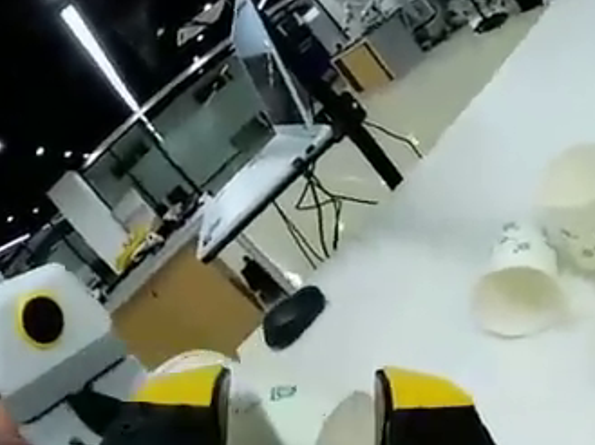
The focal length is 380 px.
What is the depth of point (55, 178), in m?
4.653
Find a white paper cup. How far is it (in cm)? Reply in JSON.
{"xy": [576, 181], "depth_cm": 21.9}
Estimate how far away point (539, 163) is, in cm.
38.9
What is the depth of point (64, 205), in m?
4.502
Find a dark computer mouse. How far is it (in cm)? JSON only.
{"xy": [299, 310], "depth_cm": 47.5}
